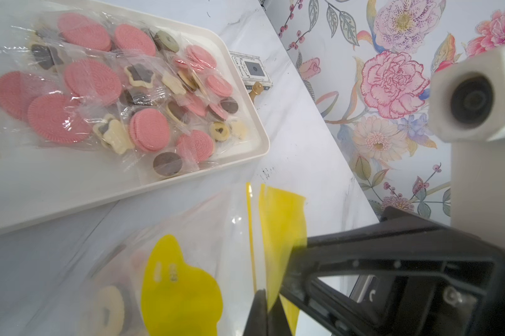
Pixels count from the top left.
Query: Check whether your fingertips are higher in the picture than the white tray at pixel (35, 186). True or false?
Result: false
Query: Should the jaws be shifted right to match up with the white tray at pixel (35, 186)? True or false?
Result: false
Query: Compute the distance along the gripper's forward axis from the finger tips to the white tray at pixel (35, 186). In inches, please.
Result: 3.7 in
